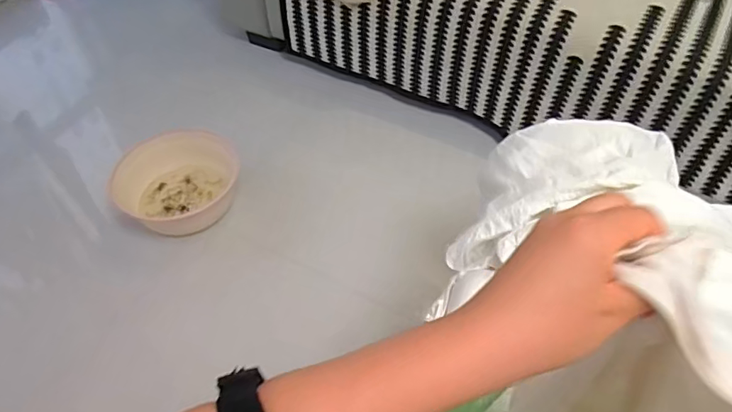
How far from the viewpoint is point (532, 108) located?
145.0 cm

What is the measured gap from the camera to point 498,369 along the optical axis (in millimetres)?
251

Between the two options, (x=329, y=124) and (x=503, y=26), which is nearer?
(x=503, y=26)

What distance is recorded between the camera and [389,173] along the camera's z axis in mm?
1764

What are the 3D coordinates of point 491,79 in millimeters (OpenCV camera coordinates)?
(346, -350, 1466)

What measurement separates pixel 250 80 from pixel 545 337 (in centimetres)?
191.8

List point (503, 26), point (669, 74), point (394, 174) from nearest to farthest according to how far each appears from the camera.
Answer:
point (669, 74) < point (503, 26) < point (394, 174)

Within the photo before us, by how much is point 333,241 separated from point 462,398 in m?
1.253

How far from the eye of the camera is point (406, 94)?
1660 millimetres

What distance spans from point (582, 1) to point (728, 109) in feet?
1.362

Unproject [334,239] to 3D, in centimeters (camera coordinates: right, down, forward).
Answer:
(-8.9, 9.3, 149.6)

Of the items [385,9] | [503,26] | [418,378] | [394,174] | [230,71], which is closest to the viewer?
[418,378]

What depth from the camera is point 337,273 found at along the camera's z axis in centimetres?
152.0

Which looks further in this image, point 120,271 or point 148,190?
point 120,271

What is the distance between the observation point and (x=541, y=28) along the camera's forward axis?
1308 millimetres

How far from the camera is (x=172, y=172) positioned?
150.0 cm

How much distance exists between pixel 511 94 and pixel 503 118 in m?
0.079

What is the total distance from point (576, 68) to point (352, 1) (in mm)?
646

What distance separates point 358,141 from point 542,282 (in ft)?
5.388

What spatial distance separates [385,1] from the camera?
4.828 feet

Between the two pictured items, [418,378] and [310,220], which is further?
[310,220]

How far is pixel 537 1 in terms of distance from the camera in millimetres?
1328

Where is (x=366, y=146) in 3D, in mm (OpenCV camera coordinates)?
(1, -206, 1841)
